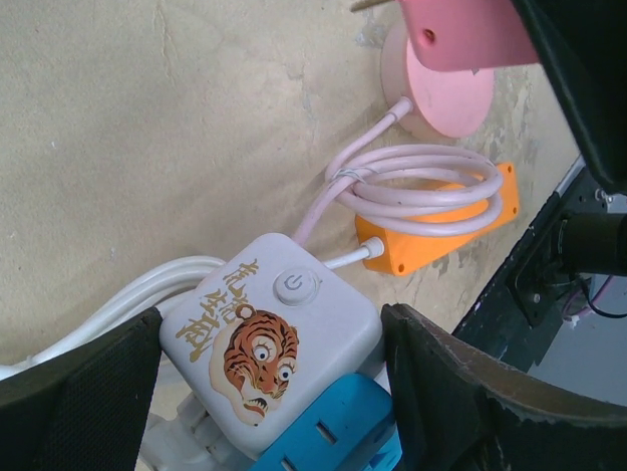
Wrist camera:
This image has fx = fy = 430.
is the surface at <454, 254> further away than 0.2 m from cam
Answer in JSON.
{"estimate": true}
What's the distance to the surface at <43, 437> from the camera position (meters)? Answer in JSON.
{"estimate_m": 0.075}
Depth to the surface at <256, 222>, please. Report lengths in meters. Answer in JSON.
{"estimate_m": 0.266}
What distance is the surface at <120, 96> from the camera at (meters)? Answer in JSON.
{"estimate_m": 0.218}
Am I right that the surface at <238, 330> is closer to the camera than the surface at <98, 160>, or not? Answer in JSON.
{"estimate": true}
What is the distance between the camera and the surface at <585, 318> (meters)? Answer in JSON.
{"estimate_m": 0.517}
Using depth, how far is the surface at <585, 318> from the surface at <454, 254> (meters)? Answer in JSON.
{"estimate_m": 0.256}
